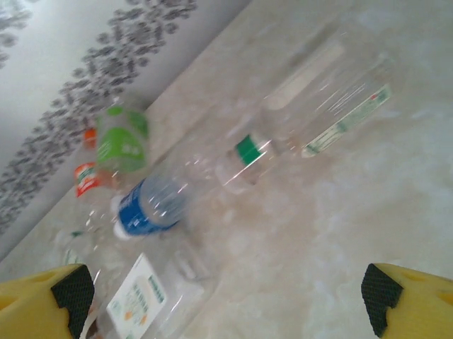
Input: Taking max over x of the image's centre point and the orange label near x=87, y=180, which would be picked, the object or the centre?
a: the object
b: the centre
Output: b: the centre
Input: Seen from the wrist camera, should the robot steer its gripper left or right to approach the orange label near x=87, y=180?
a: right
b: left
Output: b: left
